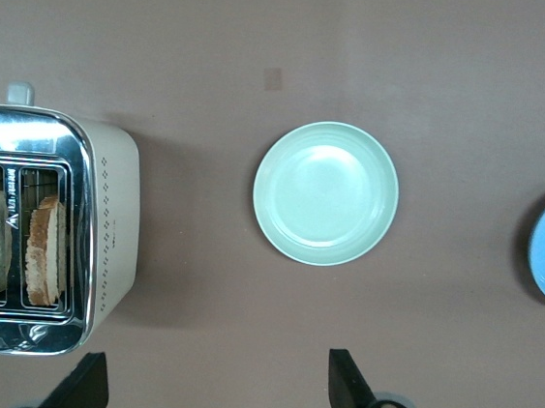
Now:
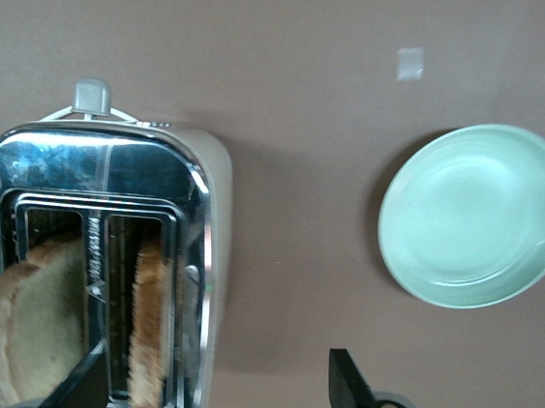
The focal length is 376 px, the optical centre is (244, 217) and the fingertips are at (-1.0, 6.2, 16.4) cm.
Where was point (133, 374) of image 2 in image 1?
[28, 266]
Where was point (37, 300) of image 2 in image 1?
out of view
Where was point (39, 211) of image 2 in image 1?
out of view
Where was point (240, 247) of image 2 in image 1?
[151, 219]
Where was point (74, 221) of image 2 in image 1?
[0, 176]
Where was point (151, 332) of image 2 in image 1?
[41, 237]
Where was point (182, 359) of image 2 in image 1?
[74, 273]
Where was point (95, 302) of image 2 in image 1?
[11, 231]
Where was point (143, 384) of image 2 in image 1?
[36, 274]
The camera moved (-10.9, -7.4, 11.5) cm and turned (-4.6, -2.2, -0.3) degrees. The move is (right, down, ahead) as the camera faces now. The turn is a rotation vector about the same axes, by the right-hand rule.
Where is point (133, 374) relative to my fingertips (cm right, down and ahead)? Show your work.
Same point in image 1: (28, 266)
Lens distortion: small
Without the rotation = (28, 266) rotated by (4.6, 2.2, 0.3) degrees = (48, 234)
Parallax in y = 234 - 374 = -140 px
Pixels from centre = 234 - 217 = 17 px
Depth = (focal length × move down - pixels from centre × move ahead) / parallax = (376 × (-7.4) - 17 × 11.5) / (-140) = (-2782.4 - 195.5) / (-140) = -2977.9 / (-140) = 21.3 cm
Right of the camera = (x - centre x) × depth / focal length = (133 - 244) × 21.3 / 376 = -6.3 cm
Down from the camera = (y - centre y) × depth / focal length = (374 - 217) × 21.3 / 376 = 8.9 cm
Offset = (right, down, depth) - fingertips = (-6.3, 8.9, 21.3) - (-1.0, 6.2, 16.4) = (-5.3, 2.7, 4.9) cm
Is that point where the fingertips would close? no
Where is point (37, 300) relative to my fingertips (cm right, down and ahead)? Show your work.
Same point in image 1: out of view, so can't triangulate
Depth ≈ 22.8 cm
Right of the camera ≈ -12.7 cm
Down from the camera ≈ 5.0 cm
Offset = (right, down, depth) - fingertips = (-12.7, 5.0, 22.8) - (-1.0, 6.2, 16.4) = (-11.7, -1.2, 6.4) cm
Is that point where the fingertips would close? no
